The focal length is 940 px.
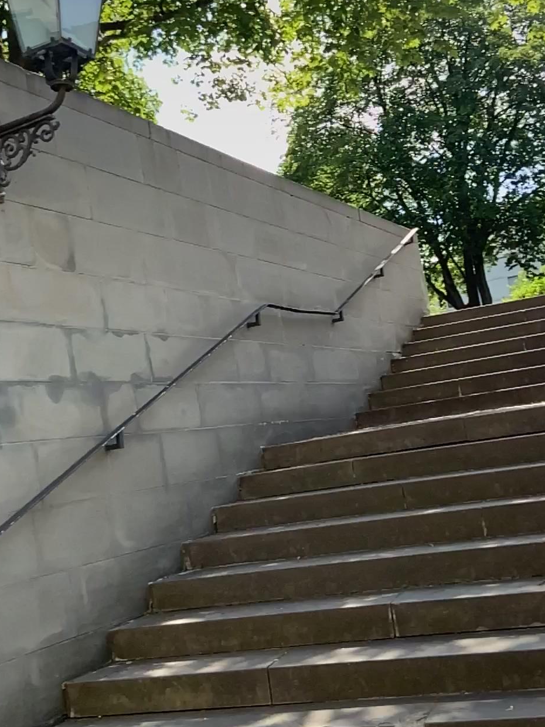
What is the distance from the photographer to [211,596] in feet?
14.7

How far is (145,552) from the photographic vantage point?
4.83 metres

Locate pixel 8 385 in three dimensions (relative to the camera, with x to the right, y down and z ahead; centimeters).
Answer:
(-117, 10, 422)

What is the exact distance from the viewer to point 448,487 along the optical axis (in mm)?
4914

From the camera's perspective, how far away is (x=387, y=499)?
196 inches

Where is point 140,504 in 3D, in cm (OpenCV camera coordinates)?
(-68, 73, 490)

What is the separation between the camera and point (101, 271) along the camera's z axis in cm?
501

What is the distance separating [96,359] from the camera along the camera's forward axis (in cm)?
484

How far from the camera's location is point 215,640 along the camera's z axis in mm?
4138

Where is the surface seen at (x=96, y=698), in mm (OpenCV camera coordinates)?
(-727, 1384, 3928)

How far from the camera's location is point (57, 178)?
495cm

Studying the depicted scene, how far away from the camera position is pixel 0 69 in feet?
14.9
